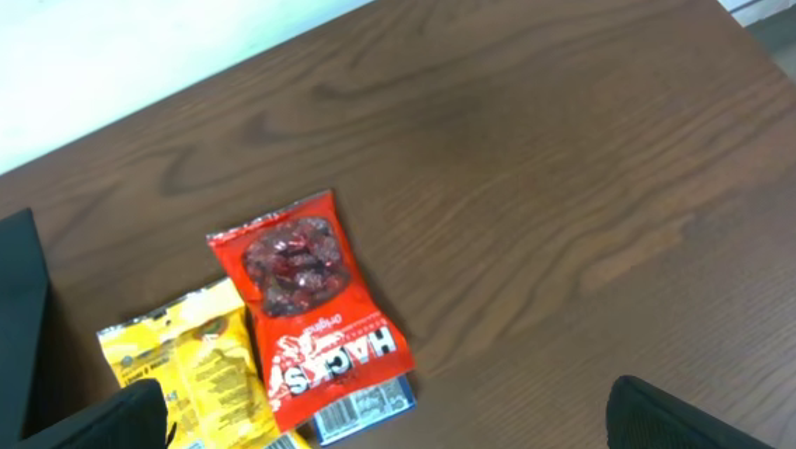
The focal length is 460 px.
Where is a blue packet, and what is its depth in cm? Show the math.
Location: (373, 404)
Opposite edges: (315, 430), (409, 389)
Size in the image = √((409 − 315)² + (430 − 389)²) = 103 px
True size ≈ 7.6 cm
Depth = focal length × true size / size in the image = 460 × 7.6 / 103 = 33.9 cm
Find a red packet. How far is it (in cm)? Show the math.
Location: (332, 345)
Opposite edges: (276, 211), (346, 395)
Size in the image = √((346 − 276)² + (395 − 211)²) = 197 px
True size ≈ 16.0 cm
Depth = focal length × true size / size in the image = 460 × 16.0 / 197 = 37.4 cm
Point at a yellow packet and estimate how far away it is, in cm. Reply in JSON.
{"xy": [182, 345], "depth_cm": 35.1}
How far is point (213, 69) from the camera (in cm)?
46.7
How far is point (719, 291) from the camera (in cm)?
36.4
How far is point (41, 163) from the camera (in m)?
0.437
